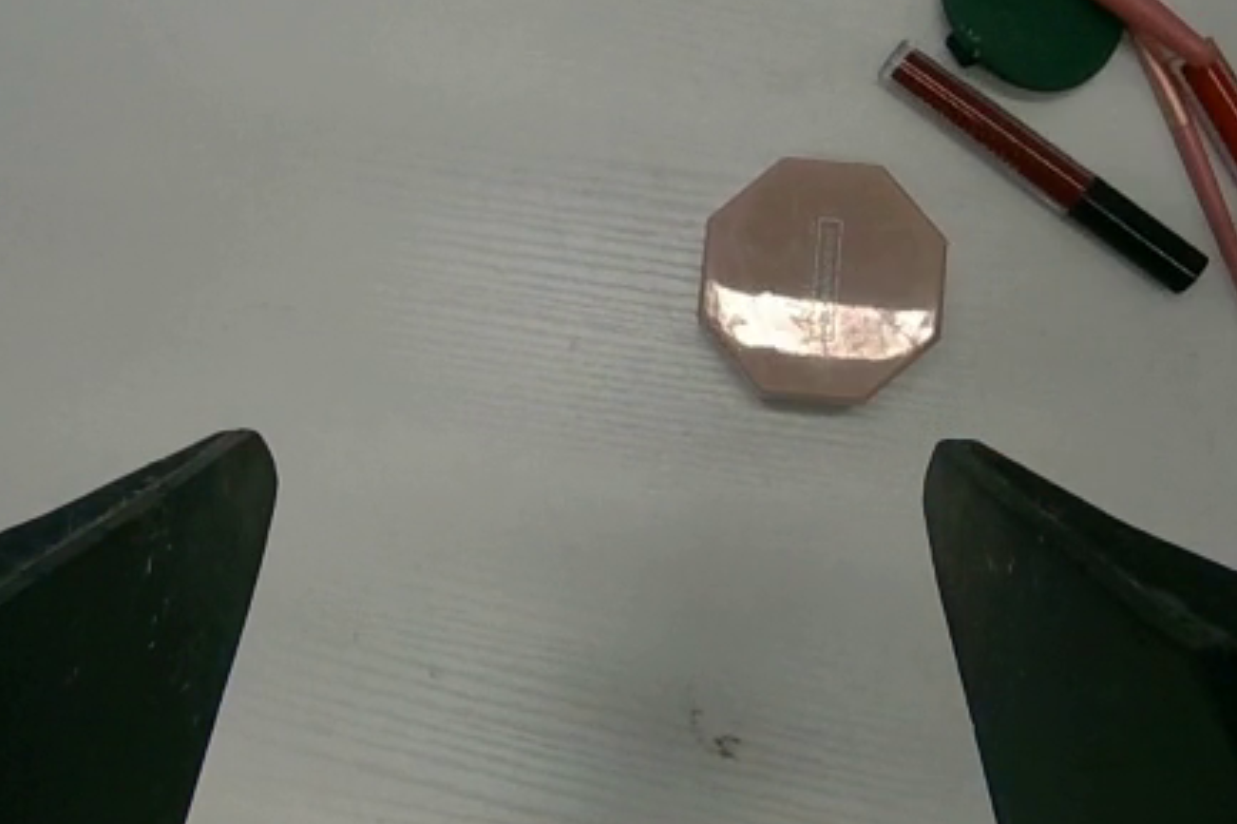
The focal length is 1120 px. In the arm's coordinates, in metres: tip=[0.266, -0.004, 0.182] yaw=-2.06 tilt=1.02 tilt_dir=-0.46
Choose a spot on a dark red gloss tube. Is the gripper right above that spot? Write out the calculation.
Dark red gloss tube: at (1058, 178)
Where the gripper would land: (650, 475)
Gap right in the picture ≈ 0.112 m
Gap up in the picture ≈ 0.080 m
Picture right, in the arm's axes = (cos(yaw), sin(yaw)) = (cos(-2.06), sin(-2.06)) = (-0.470, -0.883)
Picture up, in the arm's axes = (-sin(yaw), cos(yaw)) = (0.883, -0.470)
Move = gap right × picture right + gap up × picture up = 0.112 × (-0.470, -0.883) + 0.080 × (0.883, -0.470) = (0.018, -0.136) m
New position = tip + move = (0.266, -0.004) + (0.018, -0.136) = (0.284, -0.140) m
Length of the move = √(0.018² + (-0.136)²) = 0.137 m
Lined up (within 0.02 m)? 0.137 ≥ 0.02, so no
